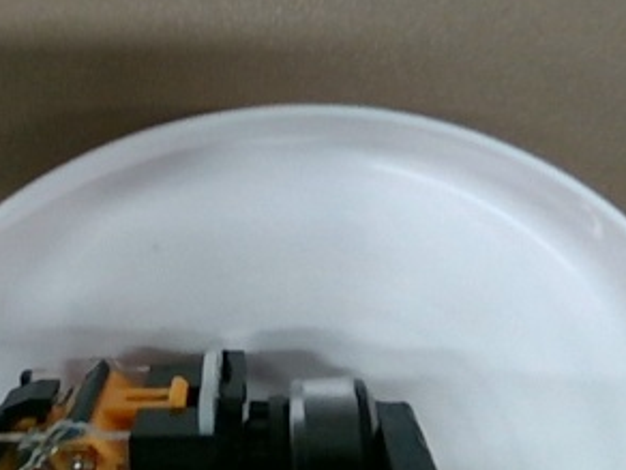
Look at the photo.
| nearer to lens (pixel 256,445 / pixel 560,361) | Pixel 256,445. |
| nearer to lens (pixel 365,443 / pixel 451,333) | Pixel 365,443. |
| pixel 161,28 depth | 15 cm. |
